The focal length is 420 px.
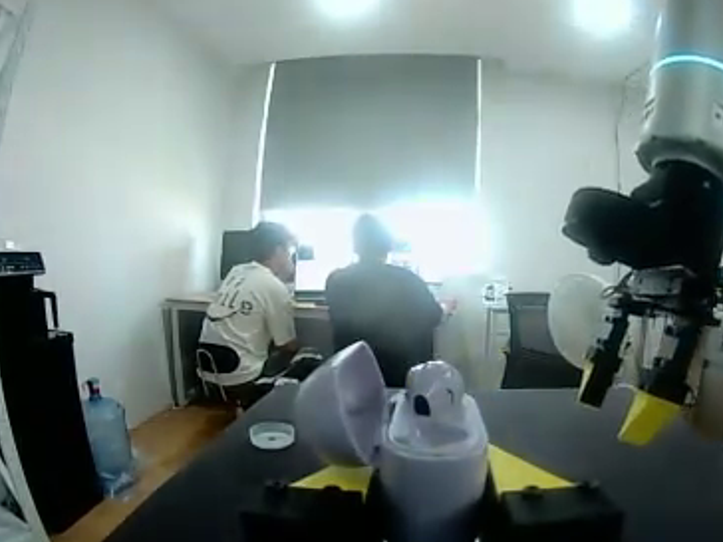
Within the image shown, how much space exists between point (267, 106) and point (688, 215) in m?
3.225

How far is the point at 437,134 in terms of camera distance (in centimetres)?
276.9

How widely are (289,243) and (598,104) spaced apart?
2421mm

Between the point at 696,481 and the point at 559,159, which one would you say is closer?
the point at 696,481

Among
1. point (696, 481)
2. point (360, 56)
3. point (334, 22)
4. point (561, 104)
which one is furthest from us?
point (360, 56)

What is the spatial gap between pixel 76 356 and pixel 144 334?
547 millimetres

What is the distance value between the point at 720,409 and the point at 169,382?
3.020m

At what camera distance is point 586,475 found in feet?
1.219

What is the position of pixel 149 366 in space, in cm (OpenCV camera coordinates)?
(-127.4, 53.6, 221.4)

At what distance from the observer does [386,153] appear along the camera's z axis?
2838 millimetres

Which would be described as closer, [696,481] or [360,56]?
[696,481]

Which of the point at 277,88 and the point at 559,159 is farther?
the point at 277,88

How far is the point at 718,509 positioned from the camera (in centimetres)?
24.3

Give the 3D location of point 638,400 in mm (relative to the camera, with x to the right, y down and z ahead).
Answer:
(166, 78, 204)

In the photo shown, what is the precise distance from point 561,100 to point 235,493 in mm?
3097

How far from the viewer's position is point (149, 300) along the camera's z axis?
7.391ft

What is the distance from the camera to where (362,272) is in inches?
66.25

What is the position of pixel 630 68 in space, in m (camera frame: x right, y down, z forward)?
(1.907, -1.555, 2.355)

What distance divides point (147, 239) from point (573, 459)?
240.5 centimetres

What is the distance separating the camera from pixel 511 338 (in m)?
1.751

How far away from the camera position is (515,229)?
2683mm

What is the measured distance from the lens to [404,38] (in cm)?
256.3

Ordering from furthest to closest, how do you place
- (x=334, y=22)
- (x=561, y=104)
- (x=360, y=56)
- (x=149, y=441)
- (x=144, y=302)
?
(x=360, y=56) → (x=561, y=104) → (x=334, y=22) → (x=144, y=302) → (x=149, y=441)
